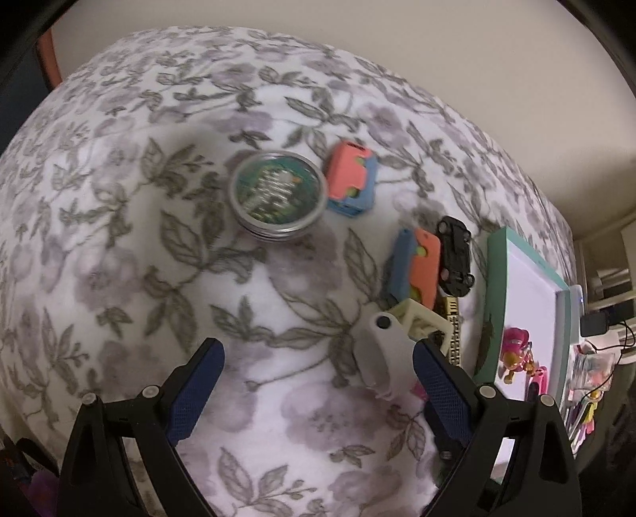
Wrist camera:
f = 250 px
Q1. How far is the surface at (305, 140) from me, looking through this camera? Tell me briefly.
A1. The depth of the surface at (305, 140) is 21.1 cm.

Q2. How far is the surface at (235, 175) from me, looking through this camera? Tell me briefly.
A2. The depth of the surface at (235, 175) is 15.3 cm.

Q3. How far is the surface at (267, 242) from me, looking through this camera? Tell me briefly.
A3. The depth of the surface at (267, 242) is 18.0 cm.

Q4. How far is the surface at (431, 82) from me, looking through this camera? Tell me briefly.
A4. The depth of the surface at (431, 82) is 29.5 cm.

